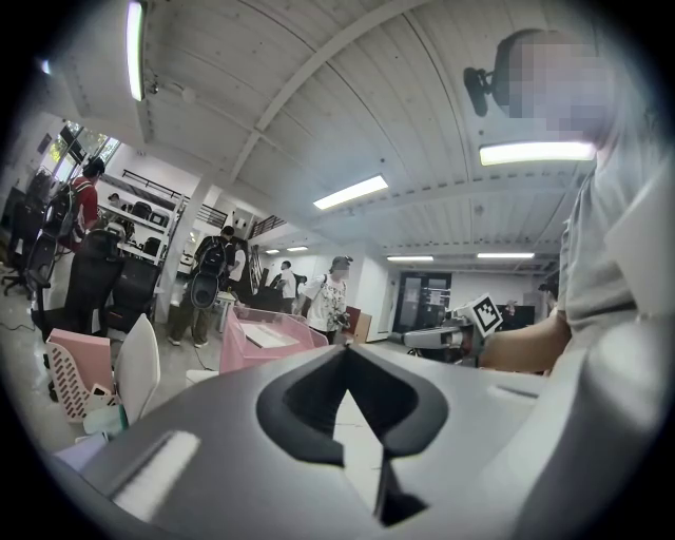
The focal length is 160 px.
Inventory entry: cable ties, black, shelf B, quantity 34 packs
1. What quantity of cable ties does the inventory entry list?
34 packs
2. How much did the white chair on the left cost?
Can't tell from the photo.
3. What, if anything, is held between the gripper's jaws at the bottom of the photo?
The gripper doesn't appear to be holding anything.
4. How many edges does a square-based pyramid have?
A square-based pyramid has eight edges.
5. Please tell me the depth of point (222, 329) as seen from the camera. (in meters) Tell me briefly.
In camera coordinates, point (222, 329) has a depth of 2.43 m.
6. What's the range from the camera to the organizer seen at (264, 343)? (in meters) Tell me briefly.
Measured from the camera, the organizer seen at (264, 343) is 0.38 m away.
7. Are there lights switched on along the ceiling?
Yes, several are on.
